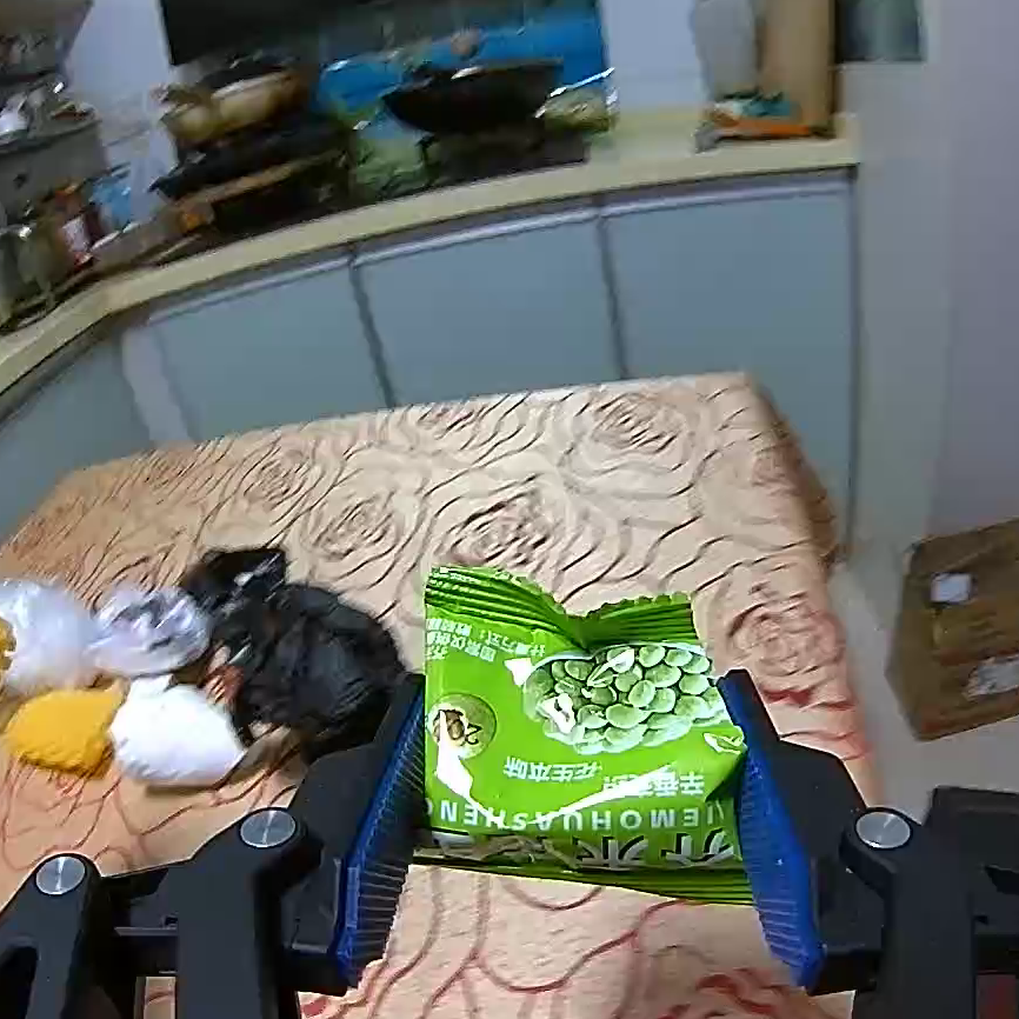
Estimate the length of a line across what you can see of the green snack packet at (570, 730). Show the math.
Real size ≈ 4.6 cm
Edge pixels: (426, 712), (741, 753)
Size in pixels = √((741 - 426)² + (753 - 712)²) = 318 px
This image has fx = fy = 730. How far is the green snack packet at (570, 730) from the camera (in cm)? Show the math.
Depth = focal length × real size / size in pixels = 730 × 4.6 / 318 = 10.6 cm
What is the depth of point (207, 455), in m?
0.559
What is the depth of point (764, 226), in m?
0.967
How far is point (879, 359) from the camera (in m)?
1.002
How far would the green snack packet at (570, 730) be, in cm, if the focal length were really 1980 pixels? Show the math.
Depth = focal length × real size / size in pixels = 1980 × 4.6 / 318 = 28.6 cm
